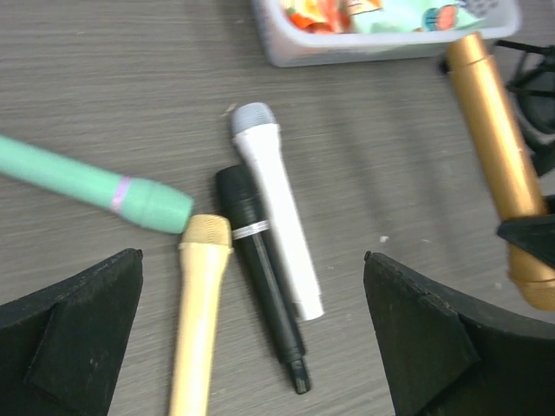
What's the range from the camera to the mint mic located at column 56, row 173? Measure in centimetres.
31.9
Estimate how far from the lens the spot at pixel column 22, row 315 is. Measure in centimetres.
7.6
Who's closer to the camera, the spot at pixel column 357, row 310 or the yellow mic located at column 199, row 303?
yellow mic located at column 199, row 303
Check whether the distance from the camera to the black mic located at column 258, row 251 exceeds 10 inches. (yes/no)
yes
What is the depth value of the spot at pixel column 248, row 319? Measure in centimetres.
38.3
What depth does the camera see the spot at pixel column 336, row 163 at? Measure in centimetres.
46.4
